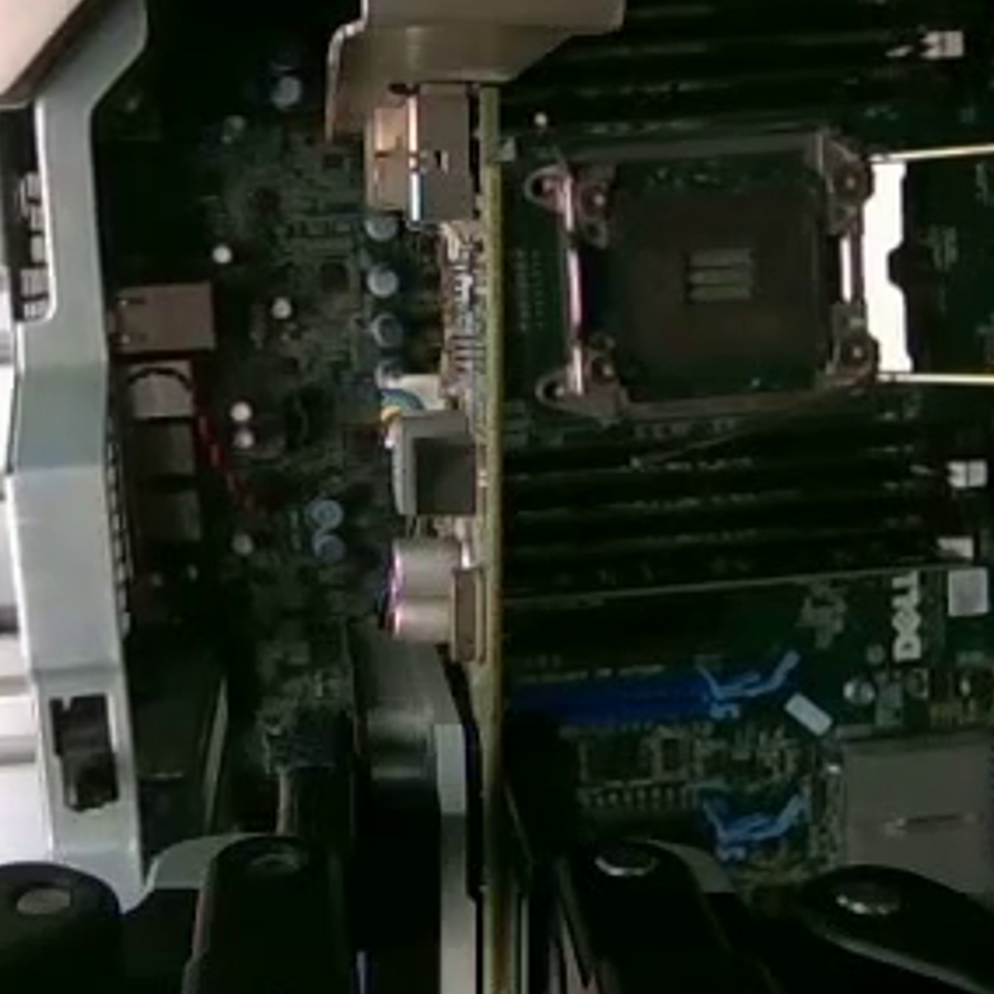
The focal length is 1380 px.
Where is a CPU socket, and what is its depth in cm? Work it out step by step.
Pixel: (712, 253)
Opposite edges: (564, 287), (858, 267)
Apparent size = sqrt((858 - 564)**2 + (287 - 267)**2) = 295 px
Actual size ~ 8.1 cm
Distance = focal length * actual size / apparent size = 1380 * 8.1 / 295 = 37.9 cm
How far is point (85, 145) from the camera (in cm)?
24.2
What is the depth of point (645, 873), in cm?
10.5
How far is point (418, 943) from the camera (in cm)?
13.2
